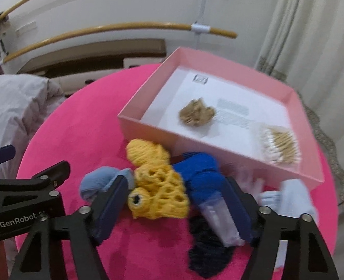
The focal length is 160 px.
The distance between the camera and the tan scrunchie near (196, 113) comes out to 0.21 meters.
The distance from the camera to the pale printed cloth near (291, 198) is 0.10 meters.
The distance between the lens and the pink box near (145, 123) is 0.16 meters.
